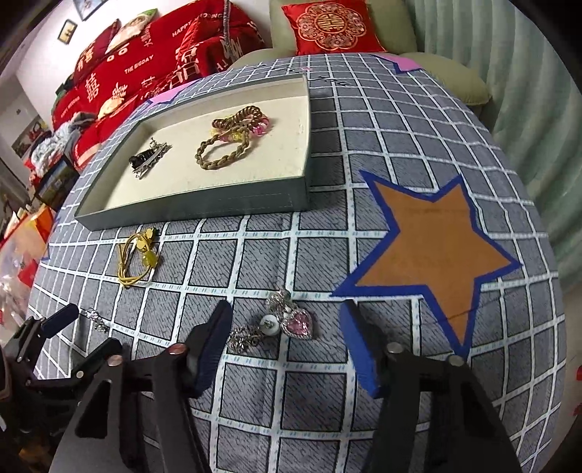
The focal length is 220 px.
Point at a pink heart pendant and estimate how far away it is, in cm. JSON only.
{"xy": [295, 326], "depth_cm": 12.5}
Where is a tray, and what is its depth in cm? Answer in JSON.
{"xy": [267, 181], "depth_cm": 13.6}
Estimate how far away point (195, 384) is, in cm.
6.2
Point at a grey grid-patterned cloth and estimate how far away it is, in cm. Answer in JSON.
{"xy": [287, 406], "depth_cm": 10.4}
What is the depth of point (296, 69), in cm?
32.7
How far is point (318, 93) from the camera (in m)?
0.256
